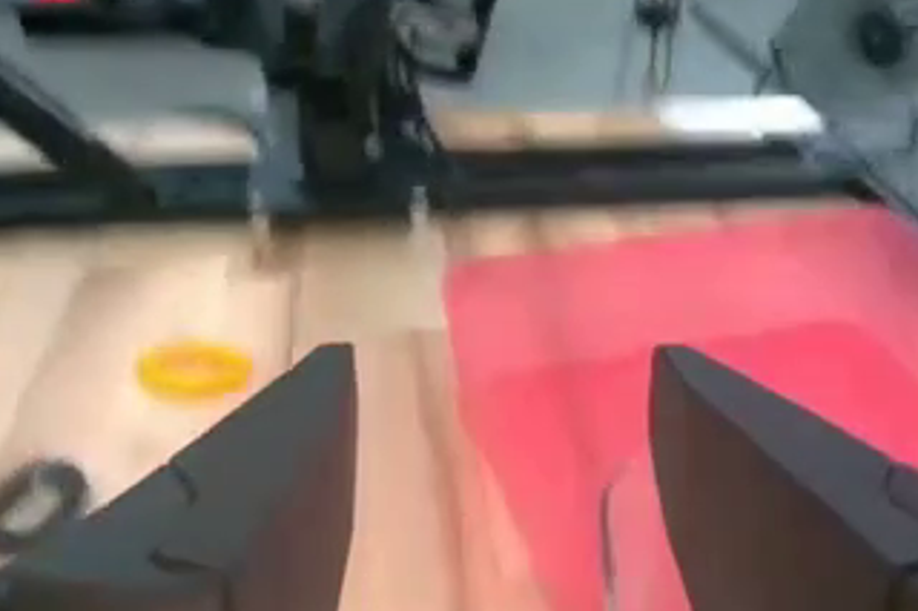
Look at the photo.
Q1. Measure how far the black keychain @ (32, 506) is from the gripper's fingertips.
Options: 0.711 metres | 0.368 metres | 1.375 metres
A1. 0.368 metres

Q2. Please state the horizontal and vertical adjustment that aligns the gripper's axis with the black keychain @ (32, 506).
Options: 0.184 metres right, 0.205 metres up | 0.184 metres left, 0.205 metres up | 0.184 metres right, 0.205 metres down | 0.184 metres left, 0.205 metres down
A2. 0.184 metres left, 0.205 metres down

